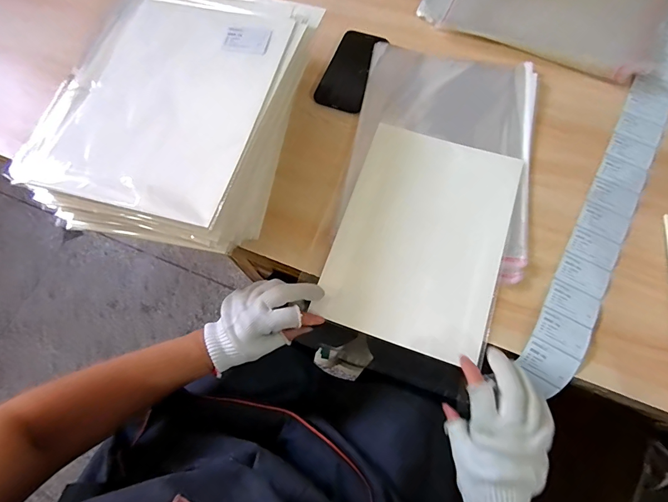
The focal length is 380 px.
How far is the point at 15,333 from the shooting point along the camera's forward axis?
1266 millimetres

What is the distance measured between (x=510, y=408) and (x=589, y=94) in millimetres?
469

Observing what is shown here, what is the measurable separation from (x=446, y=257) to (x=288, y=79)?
29.4cm

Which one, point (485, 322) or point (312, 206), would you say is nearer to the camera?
point (485, 322)

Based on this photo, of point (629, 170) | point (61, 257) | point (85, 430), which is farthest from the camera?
point (61, 257)

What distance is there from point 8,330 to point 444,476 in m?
1.45

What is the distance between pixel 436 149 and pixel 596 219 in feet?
0.74

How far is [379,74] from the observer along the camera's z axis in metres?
0.57

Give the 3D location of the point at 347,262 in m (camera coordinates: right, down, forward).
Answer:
(0.018, 0.015, 0.490)

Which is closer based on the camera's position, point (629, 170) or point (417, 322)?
point (417, 322)

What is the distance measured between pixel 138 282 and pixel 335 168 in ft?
3.47

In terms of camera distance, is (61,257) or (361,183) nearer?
(361,183)

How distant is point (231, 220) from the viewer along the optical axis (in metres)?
0.43

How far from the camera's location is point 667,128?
535 mm

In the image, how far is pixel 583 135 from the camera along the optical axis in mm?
535

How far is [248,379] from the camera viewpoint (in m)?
0.50

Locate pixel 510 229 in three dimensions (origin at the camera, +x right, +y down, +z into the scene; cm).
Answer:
(22.9, -2.7, 49.1)

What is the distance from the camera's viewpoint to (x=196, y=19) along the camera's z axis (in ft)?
1.55

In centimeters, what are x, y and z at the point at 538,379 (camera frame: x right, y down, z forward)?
(24.2, 15.2, 45.2)

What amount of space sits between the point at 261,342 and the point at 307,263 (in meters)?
0.11

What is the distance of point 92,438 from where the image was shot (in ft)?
1.24

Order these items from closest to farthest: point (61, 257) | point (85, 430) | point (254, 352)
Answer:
point (85, 430)
point (254, 352)
point (61, 257)

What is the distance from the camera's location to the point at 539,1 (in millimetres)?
657
